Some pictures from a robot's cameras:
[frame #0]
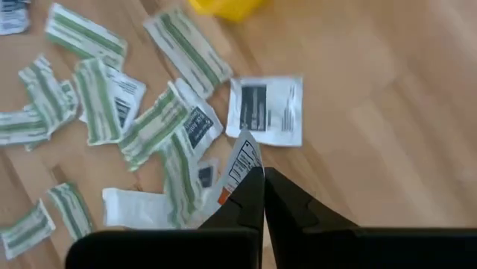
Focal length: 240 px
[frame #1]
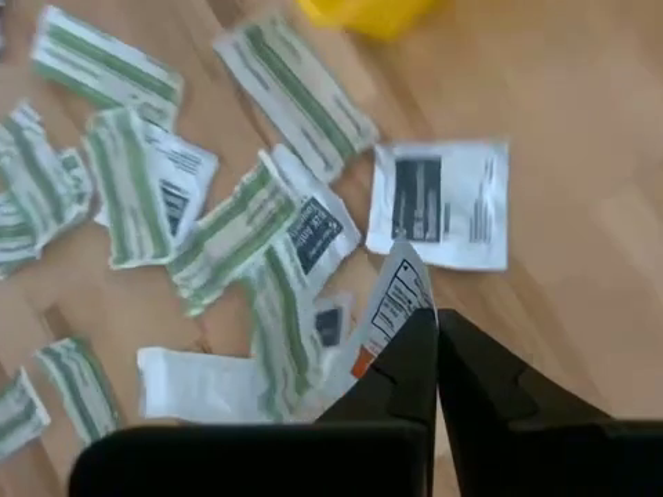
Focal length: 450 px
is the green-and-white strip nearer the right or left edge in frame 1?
left
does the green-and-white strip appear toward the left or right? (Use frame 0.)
left
